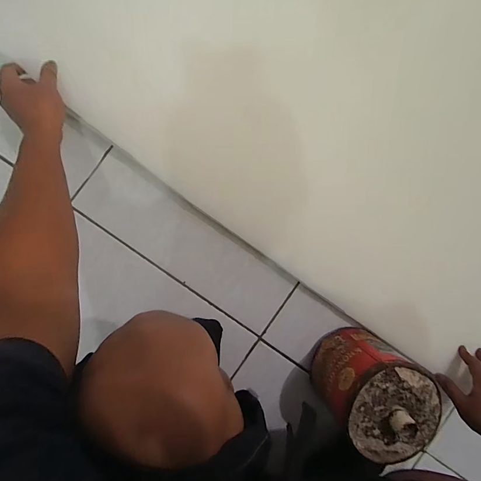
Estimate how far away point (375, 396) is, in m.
0.475
